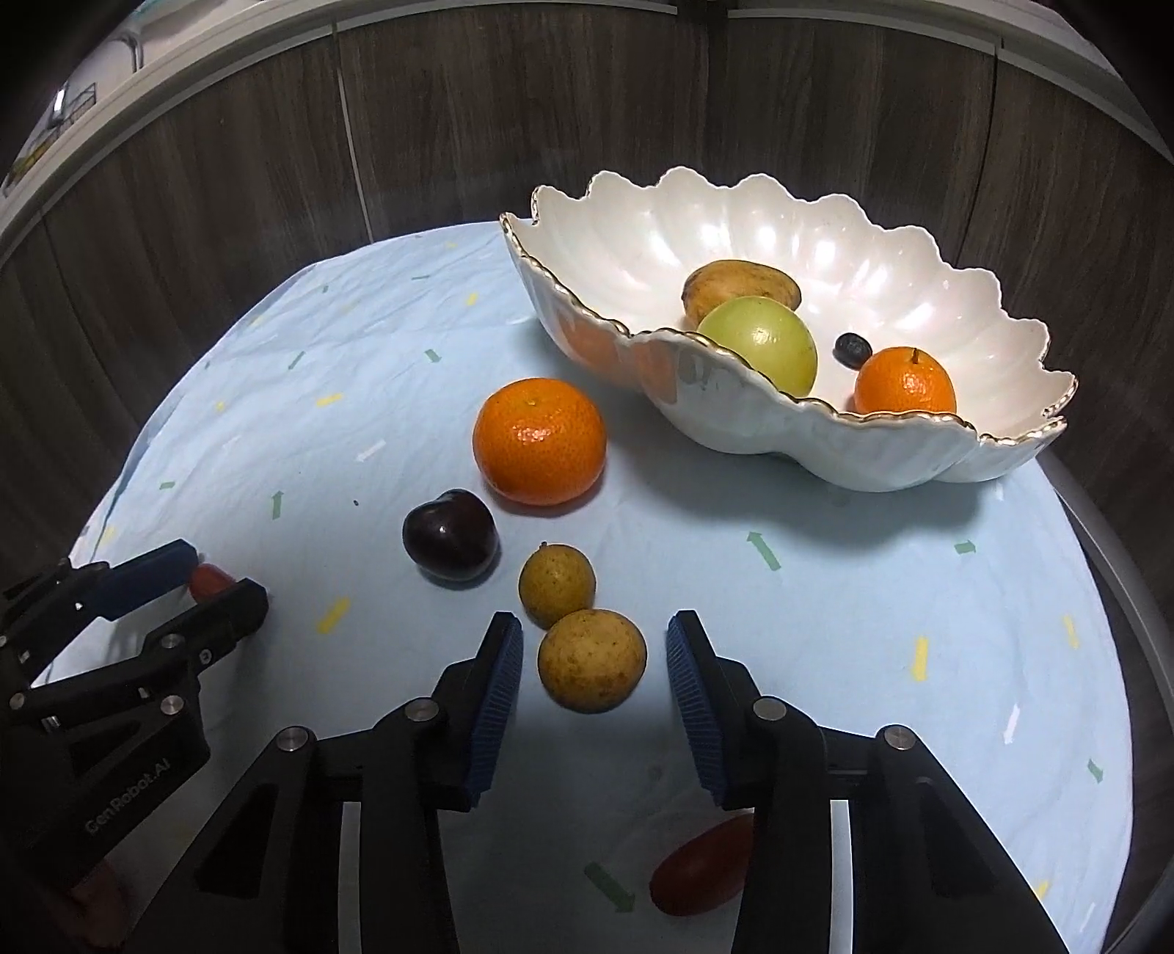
[request] Please state which is smaller in reality, the yellow fruit at pixel (x=593, y=654) or the orange at pixel (x=540, y=435).
[reply] the yellow fruit
[request] Using the orange at pixel (x=540, y=435) as the origin, is the yellow fruit at pixel (x=593, y=654) up or down along the image's vertical axis?
[reply] down
[request] With respect to the camera, is the white scalloped bowl at pixel (x=605, y=263) moved farther or closer when it's brought to the yellow fruit at pixel (x=593, y=654)?
[reply] closer
[request] Which vertical direction in the image is the yellow fruit at pixel (x=593, y=654) from the white scalloped bowl at pixel (x=605, y=263)? Answer up or down.
[reply] down
[request] If the orange at pixel (x=540, y=435) were pushed to the white scalloped bowl at pixel (x=605, y=263), would it move closer to the viewer or farther from the viewer?
[reply] farther
